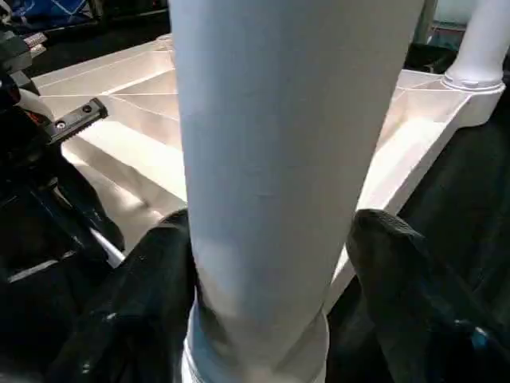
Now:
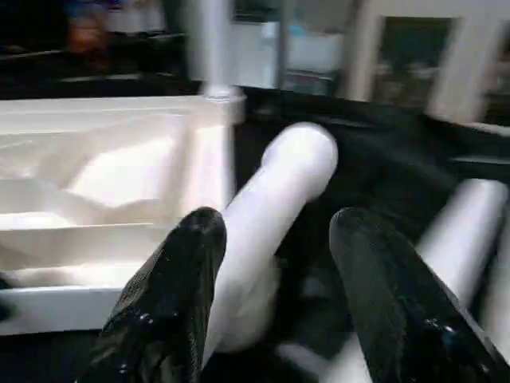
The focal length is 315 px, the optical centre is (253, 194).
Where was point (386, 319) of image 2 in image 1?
on the gripper
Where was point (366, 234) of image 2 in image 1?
on the gripper
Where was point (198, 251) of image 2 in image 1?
on the gripper
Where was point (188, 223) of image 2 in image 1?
on the gripper
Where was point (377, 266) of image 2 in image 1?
on the gripper
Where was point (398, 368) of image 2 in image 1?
on the gripper
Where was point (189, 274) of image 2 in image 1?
on the gripper
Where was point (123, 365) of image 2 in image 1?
on the gripper
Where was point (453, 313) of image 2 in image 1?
on the gripper
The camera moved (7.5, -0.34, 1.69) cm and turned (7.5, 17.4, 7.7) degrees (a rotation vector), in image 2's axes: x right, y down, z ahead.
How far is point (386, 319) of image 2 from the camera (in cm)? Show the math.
Match in image 1: it moves with the camera, so can't triangulate
Depth by eye ~ 6.8 cm
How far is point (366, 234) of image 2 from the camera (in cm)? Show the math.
Match in image 1: it moves with the camera, so can't triangulate
Depth by eye ~ 8.2 cm
